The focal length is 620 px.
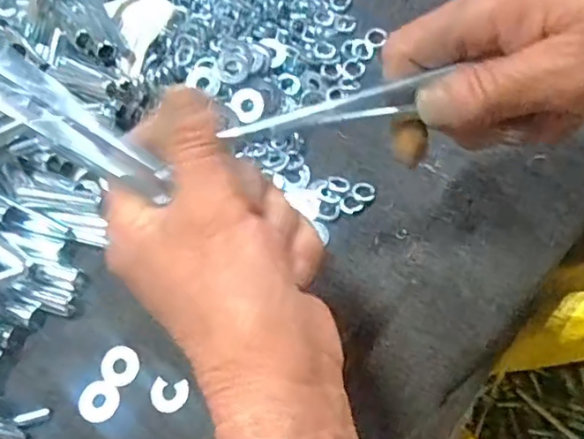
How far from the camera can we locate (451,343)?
11.65 inches

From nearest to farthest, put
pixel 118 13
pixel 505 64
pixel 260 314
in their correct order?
pixel 260 314 → pixel 505 64 → pixel 118 13

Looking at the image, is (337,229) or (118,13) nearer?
(337,229)

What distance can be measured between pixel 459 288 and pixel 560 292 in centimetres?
12.6

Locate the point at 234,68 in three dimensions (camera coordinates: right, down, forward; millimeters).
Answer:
(-32, -84, 345)

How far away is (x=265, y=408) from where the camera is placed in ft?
0.640

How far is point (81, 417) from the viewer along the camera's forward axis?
30.2cm

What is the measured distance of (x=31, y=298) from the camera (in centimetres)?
31.7

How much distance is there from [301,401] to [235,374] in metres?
0.023

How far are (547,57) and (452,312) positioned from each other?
13.2cm

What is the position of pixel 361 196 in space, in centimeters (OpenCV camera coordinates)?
(3.8, -1.2, 33.8)

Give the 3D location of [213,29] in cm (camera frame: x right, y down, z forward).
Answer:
(-4.6, -11.0, 36.1)

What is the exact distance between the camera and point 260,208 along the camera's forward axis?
0.772ft

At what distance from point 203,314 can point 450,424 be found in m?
0.157

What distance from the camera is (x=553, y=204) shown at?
33.0 centimetres

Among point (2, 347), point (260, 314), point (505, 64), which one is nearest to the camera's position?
point (260, 314)

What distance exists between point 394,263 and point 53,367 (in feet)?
0.592

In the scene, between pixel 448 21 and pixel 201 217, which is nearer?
pixel 201 217

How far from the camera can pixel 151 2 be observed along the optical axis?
1.200ft

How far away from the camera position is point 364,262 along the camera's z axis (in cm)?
32.2

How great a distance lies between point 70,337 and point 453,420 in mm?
195

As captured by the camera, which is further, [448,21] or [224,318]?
[448,21]

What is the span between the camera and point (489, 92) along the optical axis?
0.231 m
